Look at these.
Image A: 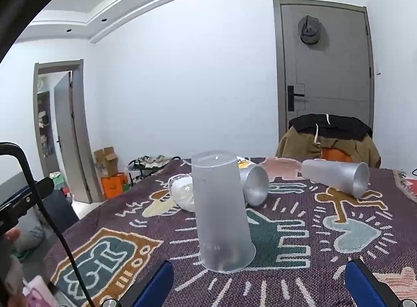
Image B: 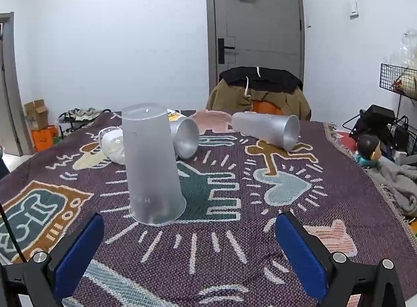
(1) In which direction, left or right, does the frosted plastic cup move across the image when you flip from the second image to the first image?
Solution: Right.
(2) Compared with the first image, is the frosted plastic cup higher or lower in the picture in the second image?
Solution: Higher.
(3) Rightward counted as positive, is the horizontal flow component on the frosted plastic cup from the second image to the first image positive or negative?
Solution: Positive.
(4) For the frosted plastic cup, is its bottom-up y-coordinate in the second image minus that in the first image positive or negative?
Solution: Positive.
